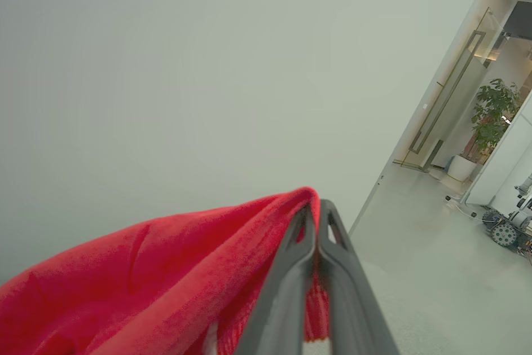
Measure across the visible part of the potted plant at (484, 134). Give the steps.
True size ≈ 123.9 cm
Endpoints: (469, 176), (504, 83)
Size in the image = √((504 - 469)² + (176 - 83)²) = 99 px
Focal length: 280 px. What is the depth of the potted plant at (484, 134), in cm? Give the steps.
Distance from the camera = focal length · true size / size in the image = 280 · 123.9 / 99 = 350.4 cm
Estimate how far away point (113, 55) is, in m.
0.413
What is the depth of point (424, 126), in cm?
343.1
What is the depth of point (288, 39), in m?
0.516
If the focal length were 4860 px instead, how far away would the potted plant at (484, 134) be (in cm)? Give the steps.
Distance from the camera = focal length · true size / size in the image = 4860 · 123.9 / 99 = 6082.4 cm
